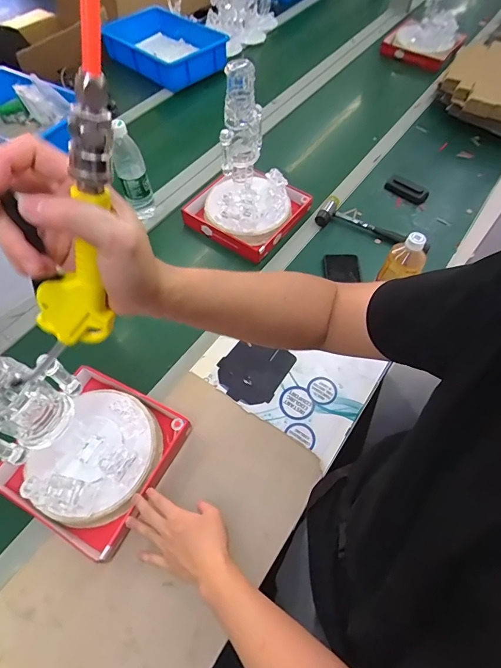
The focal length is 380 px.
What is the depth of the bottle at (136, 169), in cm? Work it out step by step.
Edges: (114, 119), (147, 219)
Real span ≈ 24.2 cm
Span in the image = √((147 - 114)² + (219 - 119)²) = 105 px
Depth = focal length × real span / span in the image = 380 × 24.2 / 105 = 87.6 cm
